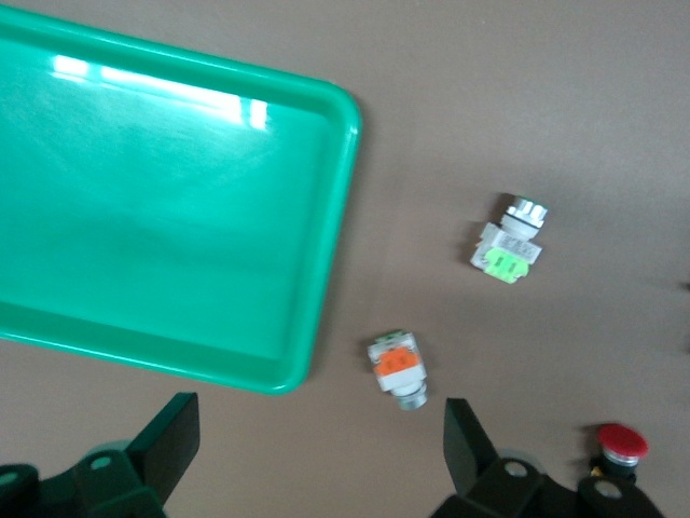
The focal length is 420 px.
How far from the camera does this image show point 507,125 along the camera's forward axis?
312 millimetres

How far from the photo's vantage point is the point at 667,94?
0.996ft

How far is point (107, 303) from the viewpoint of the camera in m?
0.359

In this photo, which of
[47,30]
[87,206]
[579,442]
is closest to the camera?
[47,30]

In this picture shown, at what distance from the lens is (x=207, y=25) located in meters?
0.294

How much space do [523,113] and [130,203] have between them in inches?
12.27

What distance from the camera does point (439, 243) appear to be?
1.117 feet

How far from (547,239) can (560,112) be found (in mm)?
97

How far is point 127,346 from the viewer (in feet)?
1.166

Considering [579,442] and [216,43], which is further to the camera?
[579,442]

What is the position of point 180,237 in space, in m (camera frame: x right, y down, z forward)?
(-0.137, -0.021, 0.340)

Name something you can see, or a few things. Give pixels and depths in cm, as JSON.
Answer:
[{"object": "orange-block button", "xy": [397, 367], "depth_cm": 34.3}, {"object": "green-block button", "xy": [510, 250], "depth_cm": 31.2}, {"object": "green tray", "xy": [163, 215], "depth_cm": 33.5}]

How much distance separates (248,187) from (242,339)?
13.3cm

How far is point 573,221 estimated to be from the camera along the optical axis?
33.4 cm

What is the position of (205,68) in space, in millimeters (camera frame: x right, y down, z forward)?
(-96, -131, 279)

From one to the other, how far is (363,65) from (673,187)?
25.8 cm

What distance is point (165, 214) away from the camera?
0.334 meters

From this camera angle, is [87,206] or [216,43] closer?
[216,43]
